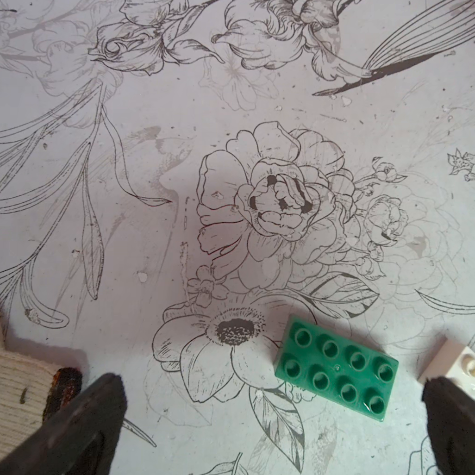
<question>So how long's the green brick near (323, 362)?
1: 0.065 meters
2: 0.091 meters</question>
<answer>1</answer>
<question>how far is it the white square brick near (456, 362) to the green brick near (323, 362)
1: 0.076 meters
2: 0.035 meters</question>
<answer>1</answer>
